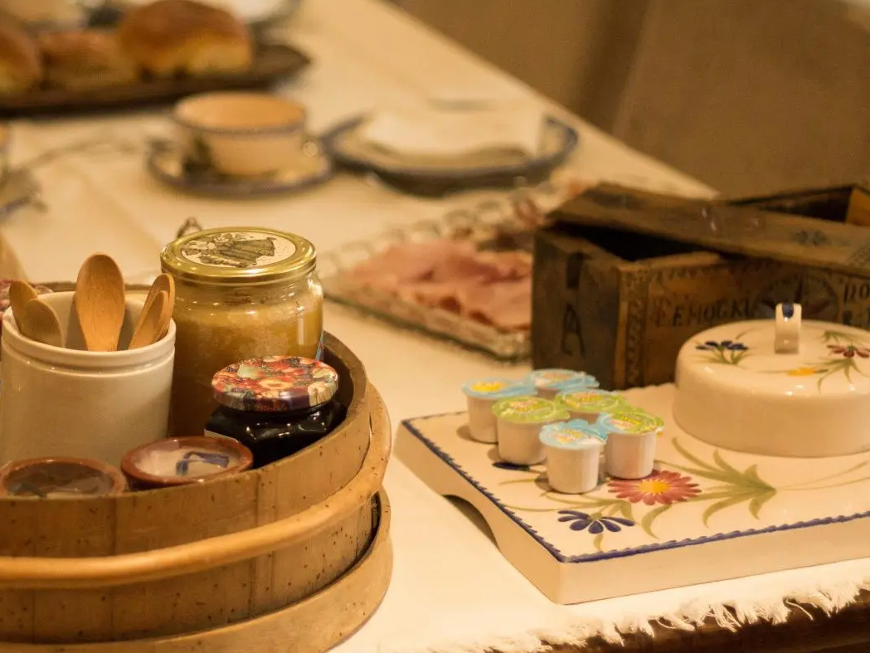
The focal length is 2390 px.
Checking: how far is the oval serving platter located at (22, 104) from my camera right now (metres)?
2.09

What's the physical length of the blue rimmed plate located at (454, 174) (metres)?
0.19

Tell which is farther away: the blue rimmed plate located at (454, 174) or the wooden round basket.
blue rimmed plate

